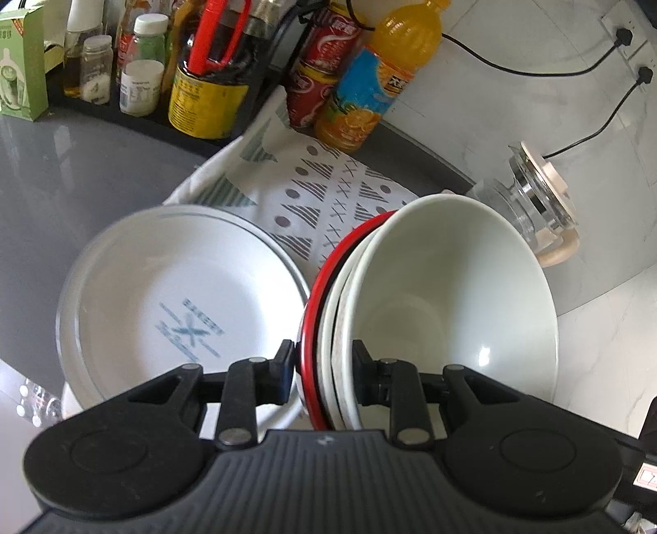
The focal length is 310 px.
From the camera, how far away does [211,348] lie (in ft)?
0.734

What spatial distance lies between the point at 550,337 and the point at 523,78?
0.433 meters

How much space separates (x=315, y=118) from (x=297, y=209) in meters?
0.178

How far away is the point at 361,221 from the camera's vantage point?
15.34 inches

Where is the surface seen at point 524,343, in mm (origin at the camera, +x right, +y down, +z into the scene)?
(124, 43, 157)

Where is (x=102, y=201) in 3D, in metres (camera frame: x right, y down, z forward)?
(-0.227, -0.074, 0.245)

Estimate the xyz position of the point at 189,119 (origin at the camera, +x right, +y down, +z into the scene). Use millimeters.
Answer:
(-148, -168, 279)

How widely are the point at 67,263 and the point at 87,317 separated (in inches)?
3.54

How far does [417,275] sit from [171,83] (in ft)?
1.156

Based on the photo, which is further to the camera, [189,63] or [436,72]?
[436,72]

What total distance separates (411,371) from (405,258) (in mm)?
90

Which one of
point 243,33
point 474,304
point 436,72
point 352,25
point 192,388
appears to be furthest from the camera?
point 436,72

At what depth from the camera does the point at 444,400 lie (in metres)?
0.089

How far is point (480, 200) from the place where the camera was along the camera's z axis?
1.324 feet

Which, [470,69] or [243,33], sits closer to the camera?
[243,33]

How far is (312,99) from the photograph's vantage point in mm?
383

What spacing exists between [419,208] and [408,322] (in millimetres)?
85

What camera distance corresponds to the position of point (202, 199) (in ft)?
0.950

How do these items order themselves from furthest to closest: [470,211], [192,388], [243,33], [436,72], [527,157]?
[436,72] → [527,157] → [243,33] → [470,211] → [192,388]

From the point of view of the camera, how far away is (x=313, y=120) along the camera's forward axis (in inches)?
16.69

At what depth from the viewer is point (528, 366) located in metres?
0.150

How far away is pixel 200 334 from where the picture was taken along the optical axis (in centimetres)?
22.4

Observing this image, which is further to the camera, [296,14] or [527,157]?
[527,157]
